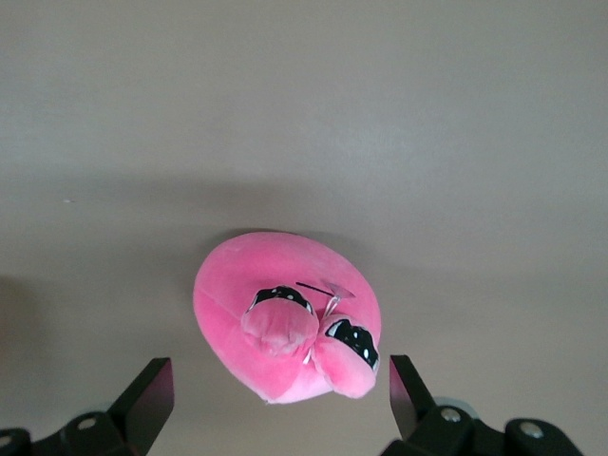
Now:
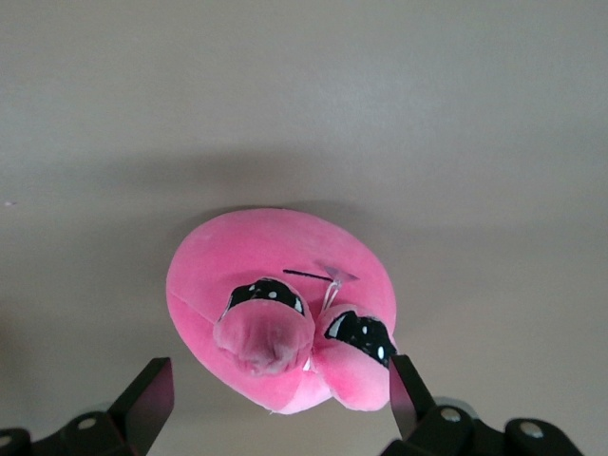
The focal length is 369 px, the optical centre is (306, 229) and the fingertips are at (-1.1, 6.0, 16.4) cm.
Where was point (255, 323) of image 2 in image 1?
[277, 315]
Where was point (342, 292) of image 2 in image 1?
[340, 305]
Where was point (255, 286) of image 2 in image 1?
[276, 289]
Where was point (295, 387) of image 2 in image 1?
[294, 377]
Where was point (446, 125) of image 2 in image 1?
[437, 184]
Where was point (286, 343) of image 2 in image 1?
[299, 331]
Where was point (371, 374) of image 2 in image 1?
[357, 367]
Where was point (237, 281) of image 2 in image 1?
[260, 286]
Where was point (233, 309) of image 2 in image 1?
[259, 303]
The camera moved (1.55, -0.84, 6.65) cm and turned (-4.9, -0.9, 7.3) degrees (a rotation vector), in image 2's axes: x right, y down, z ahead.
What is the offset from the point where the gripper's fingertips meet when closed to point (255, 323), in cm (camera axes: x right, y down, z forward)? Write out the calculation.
In image 1: (277, 315)
Lens distortion: small
Corrected for the turn = (277, 315) rotated by (4.9, 0.9, -7.3) degrees = (292, 285)
Disparity in y = 285 − 323 = -38 px
Pixels from centre = 285 − 229 = 56 px
Depth = (focal length × move down − pixels from centre × move ahead) ÷ disparity = (369 × (-0.84) − 56 × 6.65) ÷ (-38) = (-309.96 − 372.4) ÷ (-38) = -682.36 ÷ (-38) = 18.0 cm
Right of the camera = (x − centre x) × depth ÷ focal length = (255 − 306) × 18.0 ÷ 369 = -2.5 cm
Down from the camera = (y − centre y) × depth ÷ focal length = (323 − 229) × 18.0 ÷ 369 = 4.6 cm
From the fingertips = (right, down, depth) − fingertips = (-2.5, 4.6, 18.0) − (-1.1, 6.0, 16.4) = (-1.4, -1.4, 1.6) cm
Between the fingers? no
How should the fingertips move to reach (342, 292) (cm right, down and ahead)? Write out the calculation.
In image 1: (340, 305)
Lens distortion: small
Corrected for the turn = (340, 305) rotated by (4.9, 0.9, -7.3) degrees = (353, 268)
Disparity in y = 268 − 292 = -24 px
Pixels from centre = 268 − 229 = 39 px
Depth = (focal length × move down − pixels from centre × move ahead) ÷ disparity = (369 × (-0.84) − 39 × 6.65) ÷ (-24) = (-309.96 − 259.35) ÷ (-24) = -569.31 ÷ (-24) = 23.7 cm
Right of the camera = (x − centre x) × depth ÷ focal length = (342 − 306) × 23.7 ÷ 369 = 2.3 cm
Down from the camera = (y − centre y) × depth ÷ focal length = (292 − 229) × 23.7 ÷ 369 = 4.0 cm
From the fingertips = (right, down, depth) − fingertips = (2.3, 4.0, 23.7) − (-1.1, 6.0, 16.4) = (3.4, -2.0, 7.3) cm
Between the fingers? no
